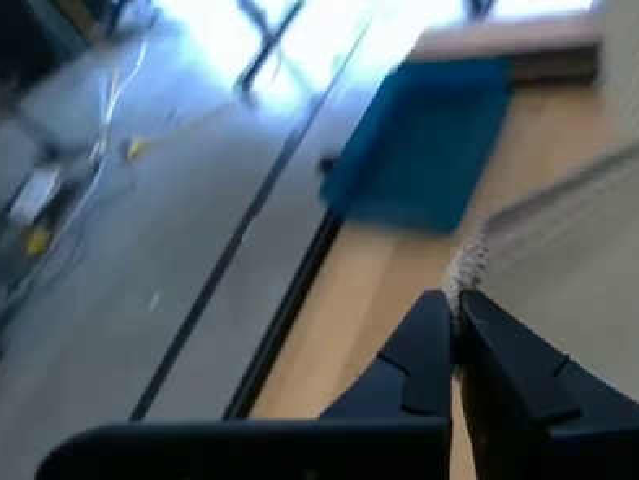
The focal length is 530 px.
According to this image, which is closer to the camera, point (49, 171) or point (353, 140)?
point (353, 140)

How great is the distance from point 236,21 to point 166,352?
2.54m

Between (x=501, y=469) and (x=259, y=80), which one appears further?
(x=259, y=80)

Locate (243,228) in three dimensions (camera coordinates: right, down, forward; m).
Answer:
(-0.322, -0.050, 2.386)

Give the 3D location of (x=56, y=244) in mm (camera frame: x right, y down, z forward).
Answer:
(-1437, 26, 3170)

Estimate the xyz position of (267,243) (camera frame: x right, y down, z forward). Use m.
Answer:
(-0.204, 0.013, 2.242)

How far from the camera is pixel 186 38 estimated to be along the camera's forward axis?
4047 mm

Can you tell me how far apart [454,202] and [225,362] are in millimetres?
1526

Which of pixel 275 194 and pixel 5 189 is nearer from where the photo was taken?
pixel 275 194

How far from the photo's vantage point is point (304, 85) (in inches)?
112.24

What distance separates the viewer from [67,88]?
4.53 metres

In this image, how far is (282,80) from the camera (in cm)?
299.5

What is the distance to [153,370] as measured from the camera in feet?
7.07

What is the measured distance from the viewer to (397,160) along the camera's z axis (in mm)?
759

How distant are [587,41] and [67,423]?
89.91 inches

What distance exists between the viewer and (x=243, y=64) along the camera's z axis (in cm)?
335.4

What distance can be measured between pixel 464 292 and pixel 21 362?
2.95 metres

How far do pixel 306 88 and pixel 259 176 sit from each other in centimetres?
60.3

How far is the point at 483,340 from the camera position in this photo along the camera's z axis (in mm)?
79

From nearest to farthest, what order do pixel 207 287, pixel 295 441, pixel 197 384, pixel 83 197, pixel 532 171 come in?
1. pixel 295 441
2. pixel 532 171
3. pixel 197 384
4. pixel 207 287
5. pixel 83 197

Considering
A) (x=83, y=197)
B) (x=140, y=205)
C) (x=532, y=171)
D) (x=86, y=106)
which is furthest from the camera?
(x=86, y=106)

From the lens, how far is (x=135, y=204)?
2997 mm

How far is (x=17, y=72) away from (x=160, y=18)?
1.18 meters
